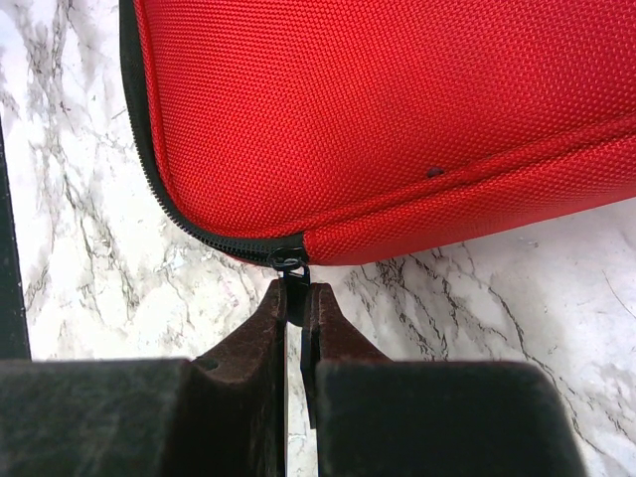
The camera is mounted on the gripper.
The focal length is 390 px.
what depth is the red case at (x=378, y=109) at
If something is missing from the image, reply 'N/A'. Around 12.0 cm.
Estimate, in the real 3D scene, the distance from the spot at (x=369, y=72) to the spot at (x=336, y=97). Around 1.3 cm.
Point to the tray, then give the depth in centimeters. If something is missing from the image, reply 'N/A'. N/A
